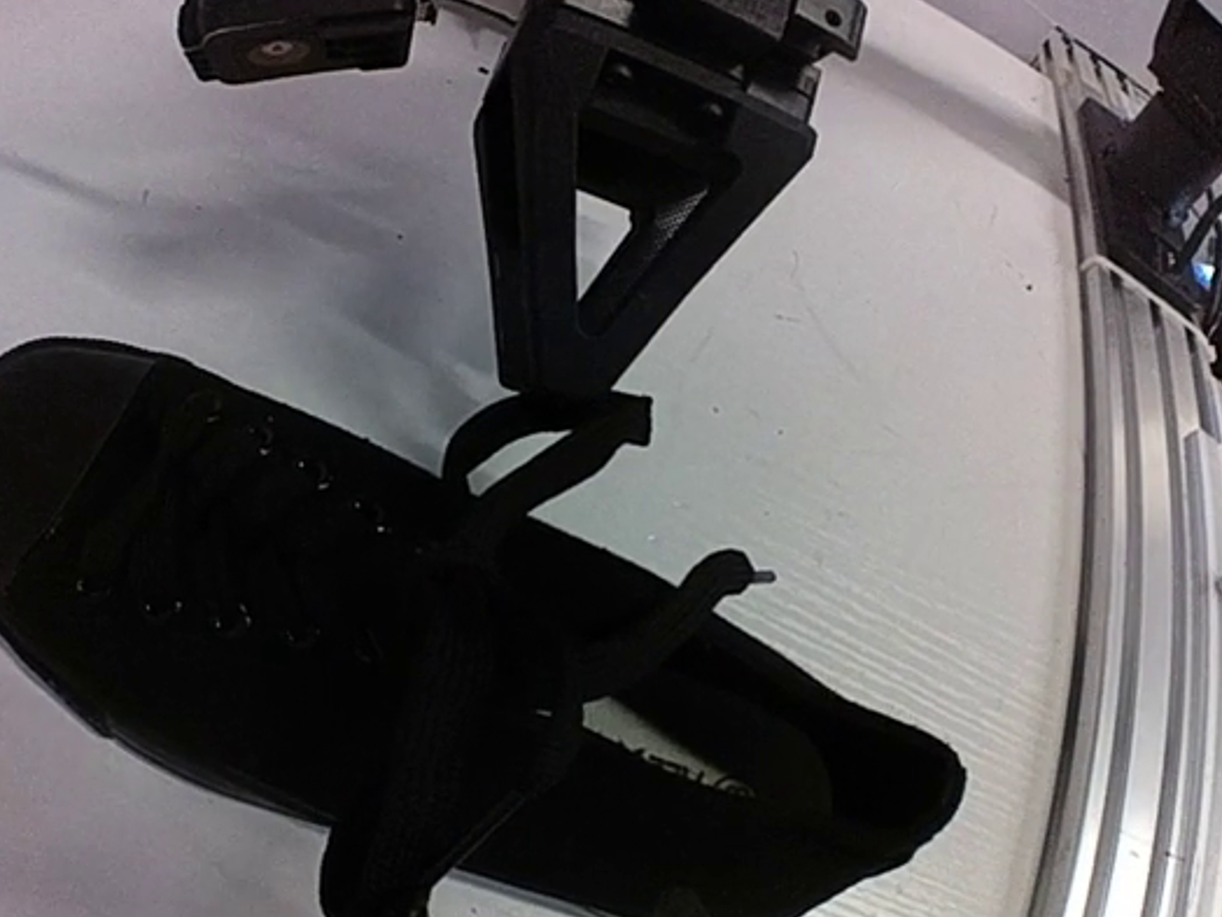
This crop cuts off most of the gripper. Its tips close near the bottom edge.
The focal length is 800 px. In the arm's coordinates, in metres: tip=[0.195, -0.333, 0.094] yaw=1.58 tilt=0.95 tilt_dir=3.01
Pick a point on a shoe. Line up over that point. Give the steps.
Shoe: pixel (348, 642)
Spot straight below the gripper: (479, 908)
Offset right in the image ≈ -0.033 m
Offset up in the image ≈ 0.050 m
Image right, in the arm's axes = (cos(yaw), sin(yaw)) = (cos(1.58), sin(1.58)) = (-0.009, 1.000)
Image up, in the arm's axes = (-sin(yaw), cos(yaw)) = (-1.000, -0.009)
Move = offset right × image right + offset up × image up = -0.033 × (-0.009, 1.000) + 0.050 × (-1.000, -0.009) = (-0.050, -0.033) m
Target = tip + move = (0.195, -0.333) + (-0.050, -0.033) = (0.145, -0.366) m
Distance to move = √((-0.050)² + (-0.033)²) = 0.060 m
Lined up already (within 0.02 m)? 0.060 ≥ 0.02, so no
